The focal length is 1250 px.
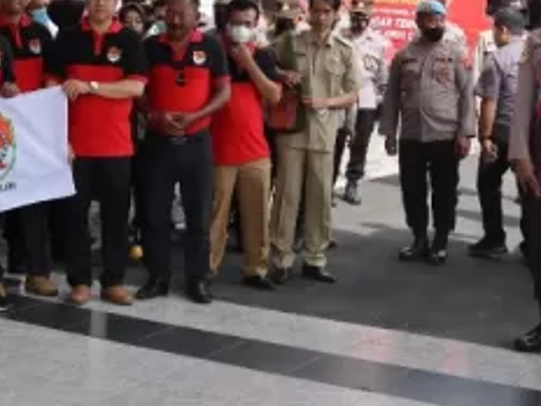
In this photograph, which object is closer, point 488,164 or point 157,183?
point 157,183

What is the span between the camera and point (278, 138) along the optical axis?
8.10 meters

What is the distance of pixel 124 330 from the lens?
21.9ft

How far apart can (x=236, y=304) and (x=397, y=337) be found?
1.05 m

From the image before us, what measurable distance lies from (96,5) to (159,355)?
2059 mm

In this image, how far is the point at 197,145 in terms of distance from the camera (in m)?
7.27

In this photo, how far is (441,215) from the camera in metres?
8.93

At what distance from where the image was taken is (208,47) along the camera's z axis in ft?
23.8

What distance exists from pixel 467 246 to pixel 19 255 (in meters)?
3.51

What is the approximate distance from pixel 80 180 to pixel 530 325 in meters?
2.69

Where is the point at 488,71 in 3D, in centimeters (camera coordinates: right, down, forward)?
(156, -96, 913)

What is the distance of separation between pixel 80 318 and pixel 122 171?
89 cm

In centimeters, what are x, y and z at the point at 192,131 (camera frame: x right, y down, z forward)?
(-46, -41, 722)

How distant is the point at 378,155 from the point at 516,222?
4.66m

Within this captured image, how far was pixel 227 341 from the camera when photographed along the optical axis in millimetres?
6560

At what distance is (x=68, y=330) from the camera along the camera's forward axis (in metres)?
6.63

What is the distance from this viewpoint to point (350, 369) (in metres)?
6.16

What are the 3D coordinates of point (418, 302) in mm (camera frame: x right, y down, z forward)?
(890, 596, 7746)

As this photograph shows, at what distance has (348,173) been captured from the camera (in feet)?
37.8
